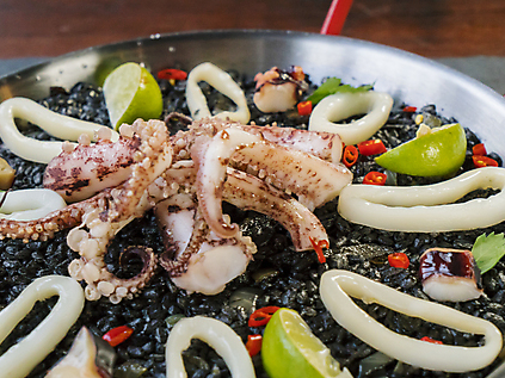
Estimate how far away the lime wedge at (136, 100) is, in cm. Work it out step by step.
Edges: (128, 62), (145, 120)
Real size ≈ 3.2 cm
Size in the image = √((145 - 128)² + (120 - 62)²) = 60 px
Focal length ≈ 1390 px
Depth = focal length × real size / size in the image = 1390 × 3.2 / 60 = 74.1 cm
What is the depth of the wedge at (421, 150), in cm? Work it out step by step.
Edges: (381, 166), (463, 128)
Real size ≈ 4.4 cm
Size in the image = √((463 - 381)² + (166 - 128)²) = 90 px
Depth = focal length × real size / size in the image = 1390 × 4.4 / 90 = 68.0 cm
